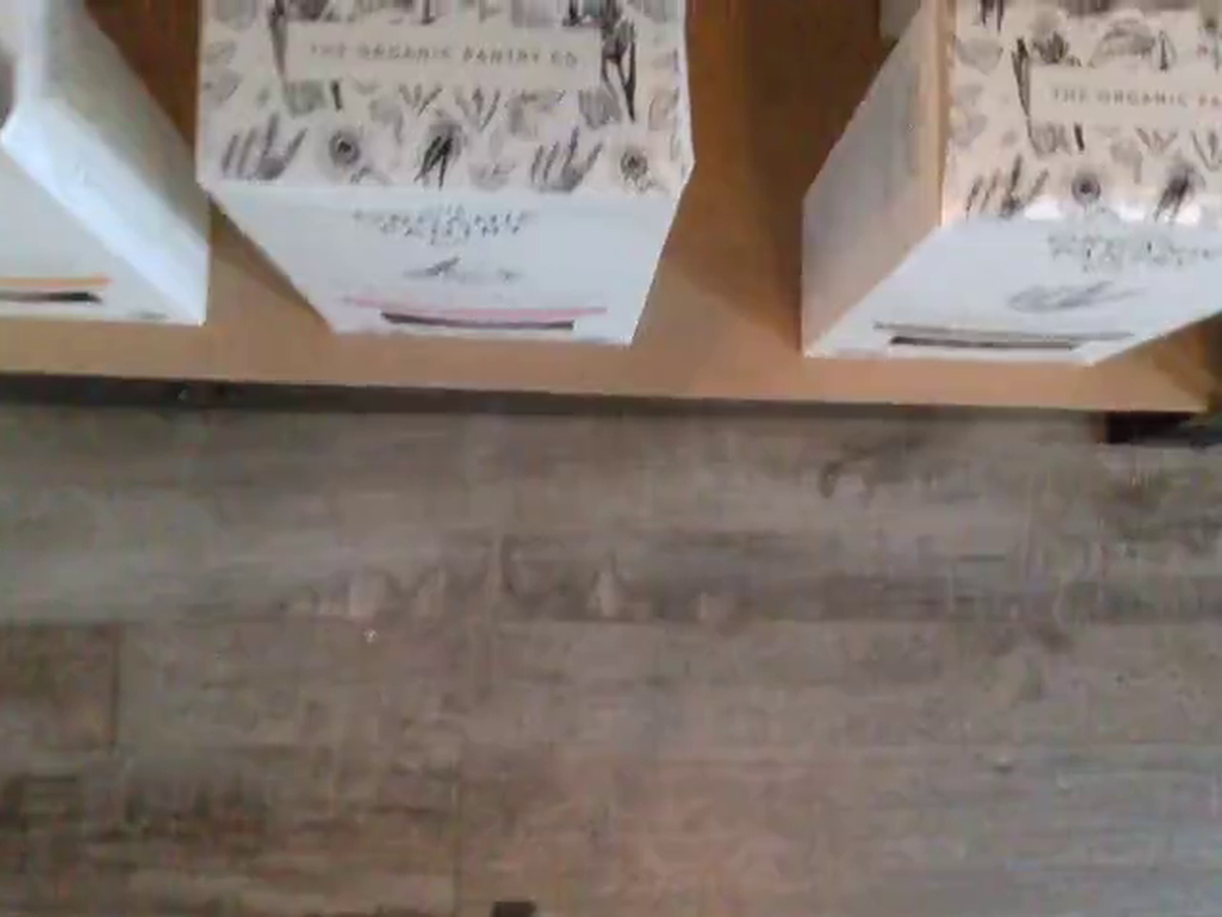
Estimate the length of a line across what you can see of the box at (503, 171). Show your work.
Actual size ≈ 12.0 cm
Opposite edges: (199, 171), (690, 171)
Size in the image = 690 - 199 = 491 px
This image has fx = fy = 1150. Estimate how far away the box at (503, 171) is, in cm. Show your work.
Distance from the camera = focal length × actual size / size in the image = 1150 × 12.0 / 491 = 28.1 cm
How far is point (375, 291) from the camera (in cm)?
38.3
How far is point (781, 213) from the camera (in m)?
0.479
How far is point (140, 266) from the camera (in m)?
0.388
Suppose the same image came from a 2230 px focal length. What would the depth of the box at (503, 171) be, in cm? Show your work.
Distance from the camera = focal length × actual size / size in the image = 2230 × 12.0 / 491 = 54.5 cm
